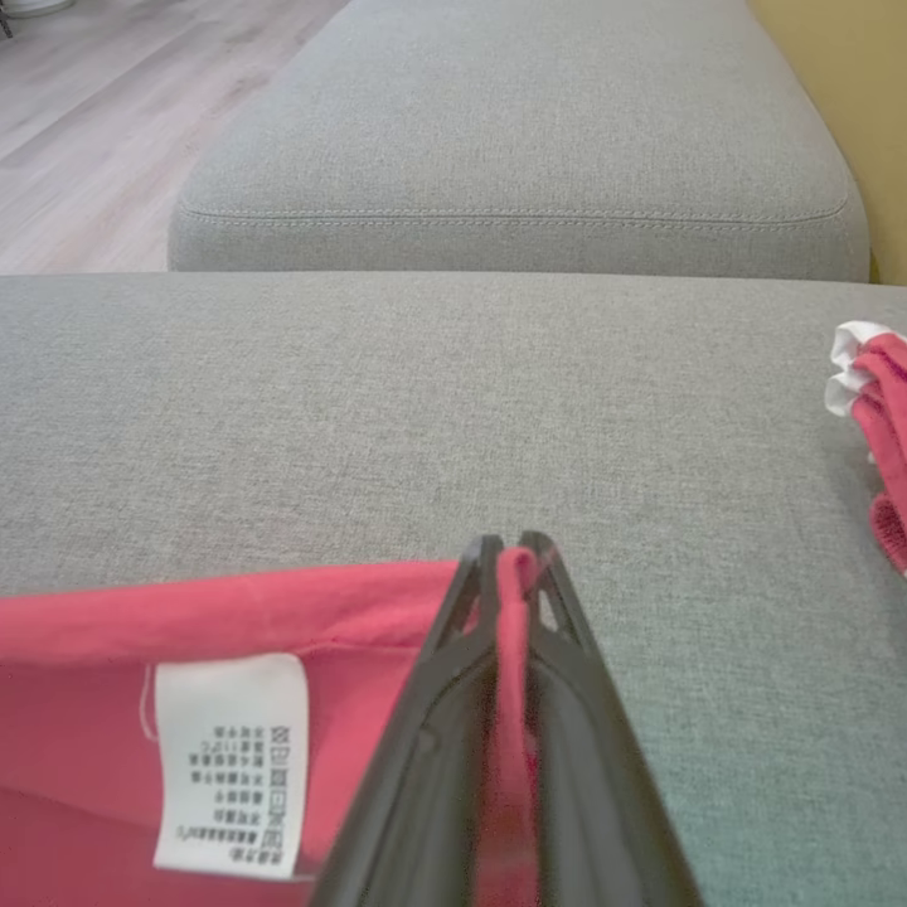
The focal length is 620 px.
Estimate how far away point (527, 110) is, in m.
0.478
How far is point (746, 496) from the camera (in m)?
0.206
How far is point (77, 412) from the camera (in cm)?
23.9
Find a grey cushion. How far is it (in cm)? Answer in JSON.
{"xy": [481, 134], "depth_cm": 46.3}
